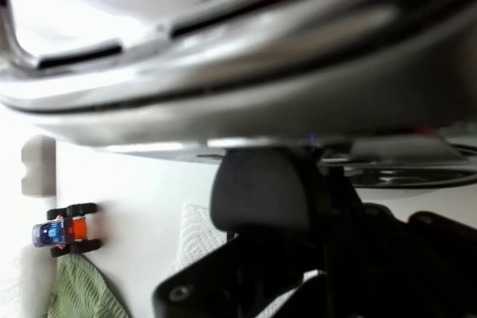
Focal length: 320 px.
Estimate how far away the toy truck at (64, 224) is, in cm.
32.7
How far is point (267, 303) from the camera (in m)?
0.11
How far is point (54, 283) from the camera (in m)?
0.38
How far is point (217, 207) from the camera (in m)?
0.10
